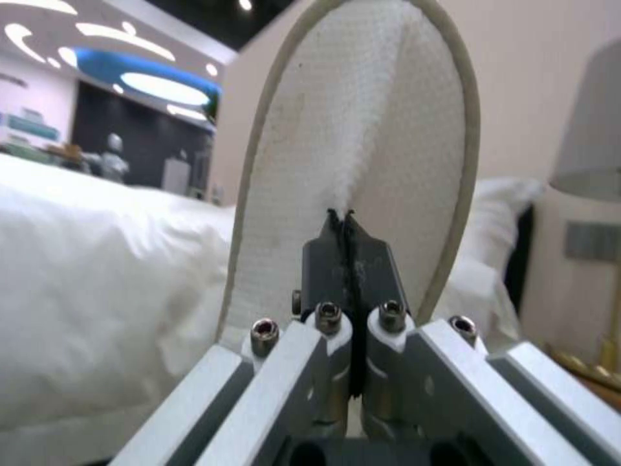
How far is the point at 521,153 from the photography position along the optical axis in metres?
1.193

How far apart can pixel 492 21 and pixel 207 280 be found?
1479 mm

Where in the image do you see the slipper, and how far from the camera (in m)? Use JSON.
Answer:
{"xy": [362, 123], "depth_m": 0.142}

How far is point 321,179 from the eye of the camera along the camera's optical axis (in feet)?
0.492

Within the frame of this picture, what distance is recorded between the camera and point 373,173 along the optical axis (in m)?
0.146

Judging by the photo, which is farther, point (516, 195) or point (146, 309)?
point (516, 195)

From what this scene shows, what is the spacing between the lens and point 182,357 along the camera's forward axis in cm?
40.1

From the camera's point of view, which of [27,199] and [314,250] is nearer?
[314,250]

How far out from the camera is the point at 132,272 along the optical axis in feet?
1.225

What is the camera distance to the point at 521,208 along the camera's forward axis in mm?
1115

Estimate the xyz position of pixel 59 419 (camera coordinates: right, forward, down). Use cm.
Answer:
(-26.8, 33.3, 14.8)

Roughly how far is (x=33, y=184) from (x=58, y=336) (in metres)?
0.127

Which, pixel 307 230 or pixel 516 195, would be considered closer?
pixel 307 230

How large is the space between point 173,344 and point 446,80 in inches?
14.85

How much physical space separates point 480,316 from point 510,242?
507mm

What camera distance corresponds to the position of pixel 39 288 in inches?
12.64

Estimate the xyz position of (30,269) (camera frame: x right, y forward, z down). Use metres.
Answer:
(-0.287, 0.319, 0.028)

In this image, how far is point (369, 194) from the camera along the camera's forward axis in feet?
0.481
